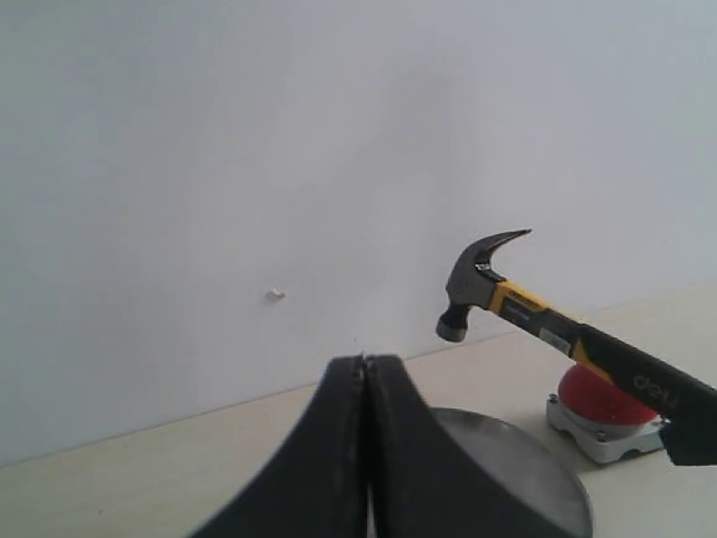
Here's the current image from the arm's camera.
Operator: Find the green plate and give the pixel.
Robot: No green plate visible.
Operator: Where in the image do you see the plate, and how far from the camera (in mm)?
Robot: (525, 471), 561 mm
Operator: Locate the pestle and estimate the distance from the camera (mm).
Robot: Pestle not visible.
